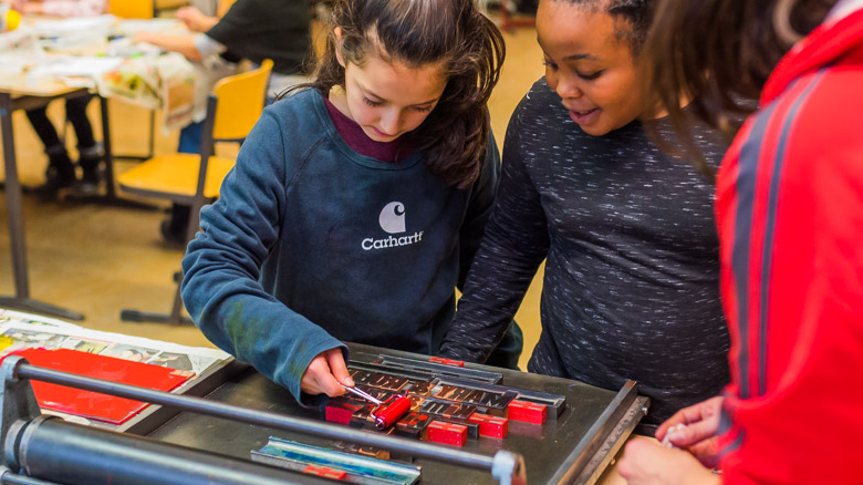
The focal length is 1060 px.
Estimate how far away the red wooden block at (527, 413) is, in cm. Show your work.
Edge pixels: (507, 408), (546, 415)
Actual size ~ 4.2 cm
Size in pixels = sqrt((546 - 507)**2 + (415 - 408)**2) = 40 px
Distance = focal length * actual size / size in pixels = 1060 * 4.2 / 40 = 111.3 cm
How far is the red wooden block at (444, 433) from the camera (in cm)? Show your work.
Edge pixels: (426, 429), (466, 437)
Actual size ~ 4.1 cm
Size in pixels = sqrt((466 - 426)**2 + (437 - 429)**2) = 41 px
Distance = focal length * actual size / size in pixels = 1060 * 4.1 / 41 = 106.0 cm
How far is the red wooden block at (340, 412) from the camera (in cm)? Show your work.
Edge pixels: (322, 412), (354, 412)
Actual size ~ 3.4 cm
Size in pixels = 354 - 322 = 32 px
Distance = focal length * actual size / size in pixels = 1060 * 3.4 / 32 = 112.6 cm
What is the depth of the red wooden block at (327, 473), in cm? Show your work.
Edge pixels: (303, 468), (347, 477)
Actual size ~ 4.0 cm
Size in pixels = sqrt((347 - 303)**2 + (477 - 468)**2) = 45 px
Distance = focal length * actual size / size in pixels = 1060 * 4.0 / 45 = 94.2 cm
